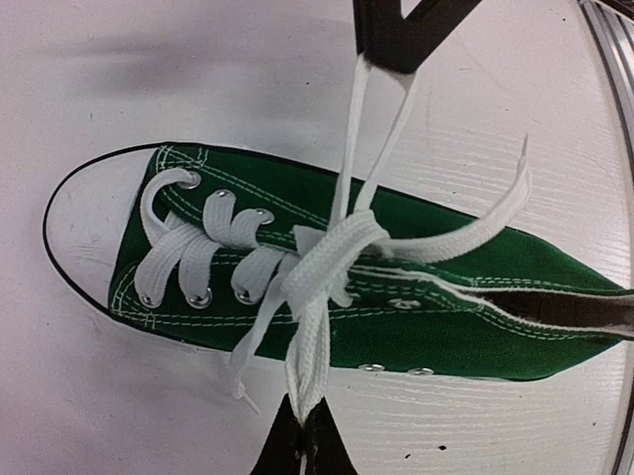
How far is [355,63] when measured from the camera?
18.2 cm

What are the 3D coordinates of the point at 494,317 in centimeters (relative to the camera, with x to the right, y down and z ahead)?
(5.8, 2.6, 9.8)

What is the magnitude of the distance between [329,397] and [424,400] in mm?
45

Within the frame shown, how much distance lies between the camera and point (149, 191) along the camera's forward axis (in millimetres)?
111

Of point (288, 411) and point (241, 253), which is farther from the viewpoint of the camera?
point (241, 253)

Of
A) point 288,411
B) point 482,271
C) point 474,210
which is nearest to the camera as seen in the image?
point 288,411

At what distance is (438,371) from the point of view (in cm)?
10.7

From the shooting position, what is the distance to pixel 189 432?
0.137m

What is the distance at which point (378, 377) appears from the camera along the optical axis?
0.476 ft

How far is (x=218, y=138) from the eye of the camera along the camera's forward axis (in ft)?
0.557

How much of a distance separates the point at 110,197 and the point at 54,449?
0.156m

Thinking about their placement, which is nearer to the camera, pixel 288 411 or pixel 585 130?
pixel 288 411

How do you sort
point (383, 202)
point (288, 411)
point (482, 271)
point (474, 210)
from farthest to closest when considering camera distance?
point (474, 210)
point (383, 202)
point (482, 271)
point (288, 411)

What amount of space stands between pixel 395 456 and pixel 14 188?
0.910 ft

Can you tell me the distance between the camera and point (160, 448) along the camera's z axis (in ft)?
0.441

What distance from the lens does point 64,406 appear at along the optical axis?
136 millimetres

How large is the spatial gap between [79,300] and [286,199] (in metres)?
0.128

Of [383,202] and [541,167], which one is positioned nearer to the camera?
[383,202]

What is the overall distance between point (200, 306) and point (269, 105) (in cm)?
11.6

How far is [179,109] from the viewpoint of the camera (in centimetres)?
17.4

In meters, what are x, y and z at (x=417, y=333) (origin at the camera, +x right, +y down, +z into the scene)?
(0.032, 0.031, 0.102)

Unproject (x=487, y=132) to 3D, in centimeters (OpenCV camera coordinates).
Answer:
(9.9, -6.0, 17.4)

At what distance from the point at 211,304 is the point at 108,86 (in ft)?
0.565
